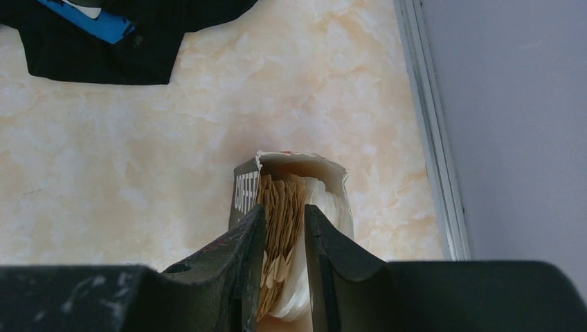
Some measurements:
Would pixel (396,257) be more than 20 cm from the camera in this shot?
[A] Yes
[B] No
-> A
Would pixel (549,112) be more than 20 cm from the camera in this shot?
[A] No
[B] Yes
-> B
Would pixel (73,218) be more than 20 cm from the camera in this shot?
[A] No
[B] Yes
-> B
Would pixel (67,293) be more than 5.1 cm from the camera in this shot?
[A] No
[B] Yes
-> A
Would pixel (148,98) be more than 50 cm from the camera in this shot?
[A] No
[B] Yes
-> A
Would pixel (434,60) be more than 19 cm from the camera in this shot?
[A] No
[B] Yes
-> B
